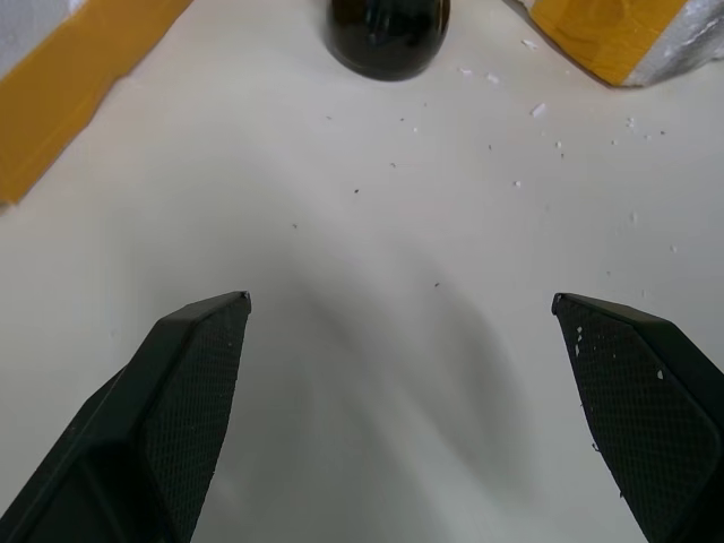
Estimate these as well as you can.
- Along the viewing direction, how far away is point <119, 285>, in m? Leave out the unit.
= 0.135
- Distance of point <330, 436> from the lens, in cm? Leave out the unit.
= 12.2
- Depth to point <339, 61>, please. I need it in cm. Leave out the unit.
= 19.8
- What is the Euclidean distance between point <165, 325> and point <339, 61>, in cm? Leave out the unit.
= 16.2
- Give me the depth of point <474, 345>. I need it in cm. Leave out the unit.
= 14.3
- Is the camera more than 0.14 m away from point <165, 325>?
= no
